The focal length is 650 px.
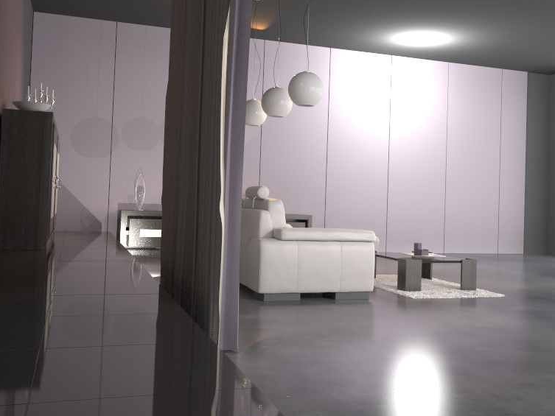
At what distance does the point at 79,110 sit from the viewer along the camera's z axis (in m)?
8.45

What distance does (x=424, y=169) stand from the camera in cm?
992

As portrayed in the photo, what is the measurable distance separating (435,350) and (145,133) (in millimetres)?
6155

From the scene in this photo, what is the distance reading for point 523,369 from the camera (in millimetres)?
2993

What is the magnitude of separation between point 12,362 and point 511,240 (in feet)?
32.0

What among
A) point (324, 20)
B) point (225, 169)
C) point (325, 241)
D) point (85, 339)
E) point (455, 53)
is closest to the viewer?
point (85, 339)

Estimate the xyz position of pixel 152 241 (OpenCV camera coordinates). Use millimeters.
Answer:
(-1559, 412, 8338)

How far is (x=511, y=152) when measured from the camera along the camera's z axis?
10385 mm

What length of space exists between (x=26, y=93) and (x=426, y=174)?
5719 mm

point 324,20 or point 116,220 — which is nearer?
point 324,20

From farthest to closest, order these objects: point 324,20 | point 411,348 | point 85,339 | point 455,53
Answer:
point 455,53 → point 324,20 → point 411,348 → point 85,339

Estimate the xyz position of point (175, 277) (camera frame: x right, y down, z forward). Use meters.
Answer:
(-0.58, 0.40, 3.78)

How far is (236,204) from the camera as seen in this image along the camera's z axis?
318 centimetres

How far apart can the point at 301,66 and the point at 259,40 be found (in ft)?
2.31

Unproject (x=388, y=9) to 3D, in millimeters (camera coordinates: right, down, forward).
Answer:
(1286, -2301, 7396)

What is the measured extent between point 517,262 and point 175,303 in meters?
7.14

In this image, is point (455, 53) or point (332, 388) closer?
point (332, 388)

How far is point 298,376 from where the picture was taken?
2.81 meters

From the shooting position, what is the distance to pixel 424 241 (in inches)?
391

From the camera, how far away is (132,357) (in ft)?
6.05

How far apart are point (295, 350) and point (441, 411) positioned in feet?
3.48

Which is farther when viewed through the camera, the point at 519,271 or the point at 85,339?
the point at 519,271

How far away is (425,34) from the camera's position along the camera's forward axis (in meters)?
8.45
